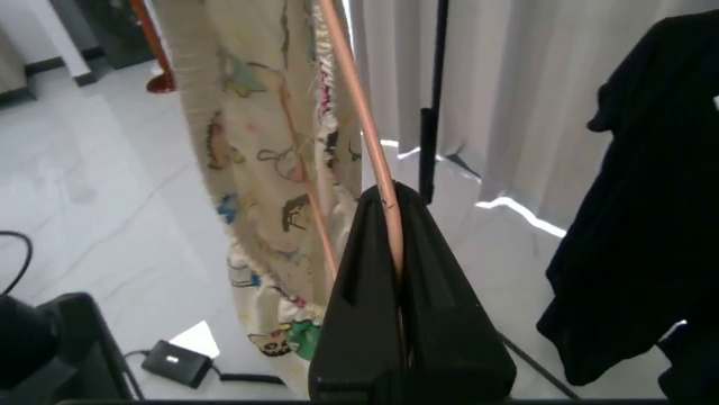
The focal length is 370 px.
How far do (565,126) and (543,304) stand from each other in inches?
23.80

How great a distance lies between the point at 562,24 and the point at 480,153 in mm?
712

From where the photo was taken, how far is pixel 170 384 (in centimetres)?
113.8

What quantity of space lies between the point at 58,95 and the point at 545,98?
3.523 metres

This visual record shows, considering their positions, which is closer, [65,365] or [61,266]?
[65,365]

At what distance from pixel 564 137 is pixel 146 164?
207.0 cm

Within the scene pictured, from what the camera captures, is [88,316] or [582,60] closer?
[88,316]

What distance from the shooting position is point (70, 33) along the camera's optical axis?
2.929 metres

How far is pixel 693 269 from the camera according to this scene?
42.6 centimetres

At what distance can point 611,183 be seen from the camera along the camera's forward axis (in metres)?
0.642

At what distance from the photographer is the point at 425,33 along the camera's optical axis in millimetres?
1509

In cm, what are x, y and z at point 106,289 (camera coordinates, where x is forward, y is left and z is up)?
(145.3, 102.5, -34.9)

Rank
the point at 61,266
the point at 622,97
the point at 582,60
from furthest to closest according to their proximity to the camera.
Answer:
1. the point at 61,266
2. the point at 582,60
3. the point at 622,97

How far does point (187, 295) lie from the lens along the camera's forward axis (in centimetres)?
139.6

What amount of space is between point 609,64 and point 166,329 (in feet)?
5.390

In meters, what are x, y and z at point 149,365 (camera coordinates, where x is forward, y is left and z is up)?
(1.172, 0.682, -0.528)

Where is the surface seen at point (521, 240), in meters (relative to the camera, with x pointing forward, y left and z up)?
(1.442, -0.654, -0.146)

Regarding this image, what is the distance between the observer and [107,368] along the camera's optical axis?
1.339ft

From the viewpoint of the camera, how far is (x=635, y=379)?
3.402 feet

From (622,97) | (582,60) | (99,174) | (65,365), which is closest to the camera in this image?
(65,365)

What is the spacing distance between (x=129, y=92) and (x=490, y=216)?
9.027 ft

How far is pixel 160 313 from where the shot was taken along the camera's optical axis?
135.0 cm

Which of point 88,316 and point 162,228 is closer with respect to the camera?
point 88,316
